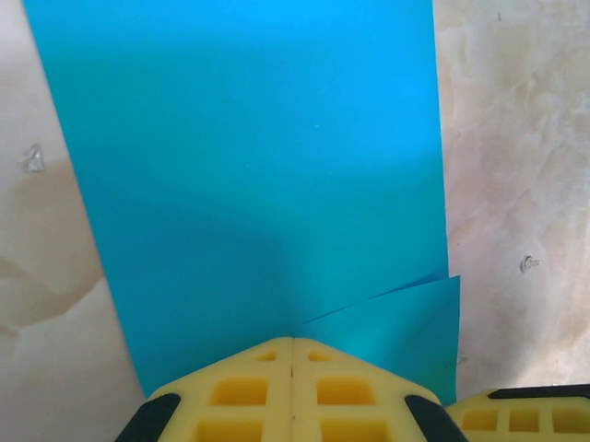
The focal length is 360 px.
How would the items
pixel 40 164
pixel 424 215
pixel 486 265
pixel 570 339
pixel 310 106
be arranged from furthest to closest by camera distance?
pixel 570 339, pixel 486 265, pixel 424 215, pixel 310 106, pixel 40 164

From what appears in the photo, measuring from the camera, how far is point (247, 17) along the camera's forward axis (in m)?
0.080

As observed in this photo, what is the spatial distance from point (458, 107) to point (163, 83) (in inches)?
3.68

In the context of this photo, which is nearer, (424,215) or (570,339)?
(424,215)

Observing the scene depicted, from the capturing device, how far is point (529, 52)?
134 millimetres

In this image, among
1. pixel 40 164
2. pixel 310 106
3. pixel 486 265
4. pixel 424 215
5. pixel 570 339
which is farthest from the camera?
pixel 570 339

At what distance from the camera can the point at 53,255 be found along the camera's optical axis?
6.8 cm

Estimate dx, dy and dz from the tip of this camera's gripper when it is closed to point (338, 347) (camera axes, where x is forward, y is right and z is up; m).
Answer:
(0.009, 0.013, -0.001)

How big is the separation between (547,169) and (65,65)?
170 mm

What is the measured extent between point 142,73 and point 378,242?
0.074 m

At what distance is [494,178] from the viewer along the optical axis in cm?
13.2

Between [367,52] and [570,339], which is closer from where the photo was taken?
[367,52]

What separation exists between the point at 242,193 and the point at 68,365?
5.0 cm

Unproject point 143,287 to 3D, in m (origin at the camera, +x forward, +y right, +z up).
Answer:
(0.075, -0.030, -0.013)

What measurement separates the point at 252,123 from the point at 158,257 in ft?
0.119

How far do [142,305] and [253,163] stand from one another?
0.129ft

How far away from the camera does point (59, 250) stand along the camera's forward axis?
0.068 meters

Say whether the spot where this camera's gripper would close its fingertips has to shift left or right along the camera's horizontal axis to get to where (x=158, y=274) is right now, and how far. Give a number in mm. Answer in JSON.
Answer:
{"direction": "left", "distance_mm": 28}

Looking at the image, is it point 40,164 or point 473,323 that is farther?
point 473,323

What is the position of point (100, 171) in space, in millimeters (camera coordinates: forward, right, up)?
(70, -36, 10)

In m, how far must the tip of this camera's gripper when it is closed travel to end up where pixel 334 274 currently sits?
0.024

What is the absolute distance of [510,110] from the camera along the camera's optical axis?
0.433 ft

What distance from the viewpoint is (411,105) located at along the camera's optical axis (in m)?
0.107

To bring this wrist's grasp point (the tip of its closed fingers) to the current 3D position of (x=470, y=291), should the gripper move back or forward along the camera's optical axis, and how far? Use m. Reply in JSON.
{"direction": "forward", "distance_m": 0.038}

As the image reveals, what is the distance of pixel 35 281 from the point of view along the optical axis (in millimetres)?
67

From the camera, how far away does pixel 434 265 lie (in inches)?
4.70

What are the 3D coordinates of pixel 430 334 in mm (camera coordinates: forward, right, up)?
(122, 48, -37)
